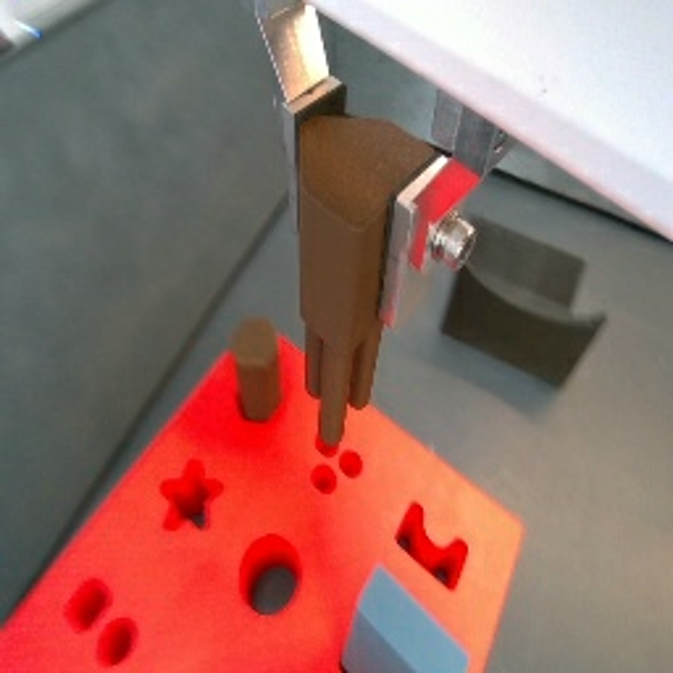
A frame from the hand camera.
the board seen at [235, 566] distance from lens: 25.0 cm
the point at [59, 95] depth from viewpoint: 32.6 cm
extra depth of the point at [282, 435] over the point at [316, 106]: 16.2 cm
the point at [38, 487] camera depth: 29.0 cm
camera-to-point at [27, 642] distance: 22.7 cm
